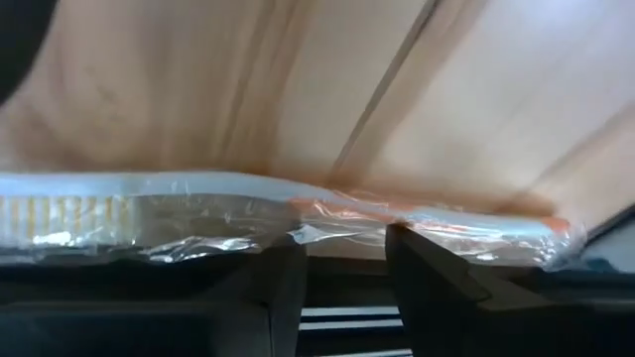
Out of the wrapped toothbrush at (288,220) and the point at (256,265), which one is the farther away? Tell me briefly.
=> The more distant is the wrapped toothbrush at (288,220).
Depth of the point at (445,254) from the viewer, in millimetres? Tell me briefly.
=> I'd estimate 80 millimetres.
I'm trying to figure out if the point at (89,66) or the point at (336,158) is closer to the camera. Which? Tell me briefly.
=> The point at (89,66), I think.
